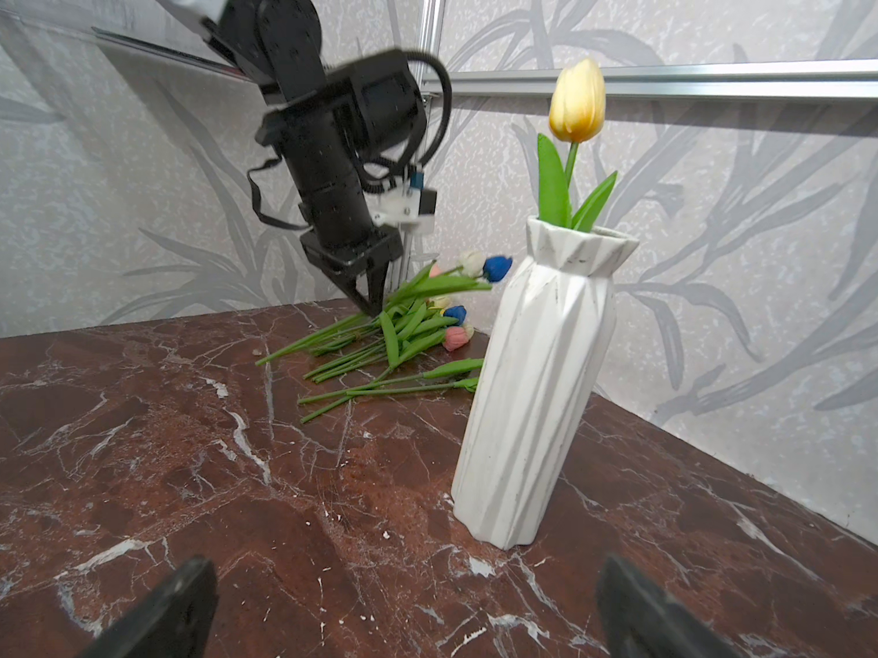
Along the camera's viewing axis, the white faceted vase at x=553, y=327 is 258 millimeters out.
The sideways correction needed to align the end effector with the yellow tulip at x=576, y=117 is 116 millimeters right.
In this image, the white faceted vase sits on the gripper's right.
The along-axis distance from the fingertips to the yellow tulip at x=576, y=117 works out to 226 millimeters.
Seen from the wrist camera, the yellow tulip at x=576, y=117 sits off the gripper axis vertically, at 100 millimeters up.
